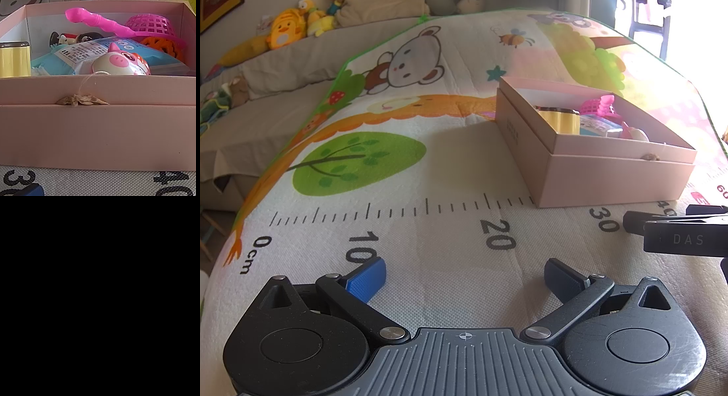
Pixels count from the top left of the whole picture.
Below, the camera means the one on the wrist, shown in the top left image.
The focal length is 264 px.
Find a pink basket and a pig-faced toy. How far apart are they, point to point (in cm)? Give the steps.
Pink basket: at (150, 27), depth ≈ 25.2 cm
Pig-faced toy: at (121, 64), depth ≈ 16.3 cm
Offset across the image ≈ 6.5 cm
Depth offset = 25.2 - 16.3 = 8.9 cm
Total distance = √(offset across the image² + depth offset²) = √(6.5² + 8.9²) = 11.0 cm
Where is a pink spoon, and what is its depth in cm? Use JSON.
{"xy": [98, 21], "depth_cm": 19.5}
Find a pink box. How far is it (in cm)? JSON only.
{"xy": [84, 130], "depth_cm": 14.9}
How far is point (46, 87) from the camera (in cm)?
13.5
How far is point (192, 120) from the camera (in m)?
0.145
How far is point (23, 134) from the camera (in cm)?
15.2
